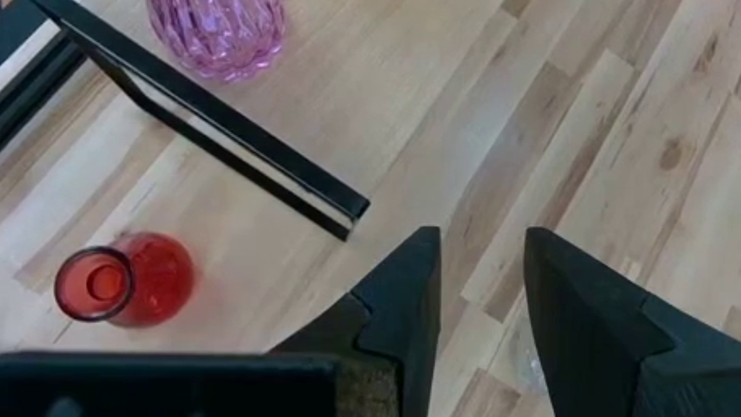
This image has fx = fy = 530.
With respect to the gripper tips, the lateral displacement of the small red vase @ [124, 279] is eight inches left.
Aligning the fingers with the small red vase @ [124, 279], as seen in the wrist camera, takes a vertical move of five inches down.
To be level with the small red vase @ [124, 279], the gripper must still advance seven inches.
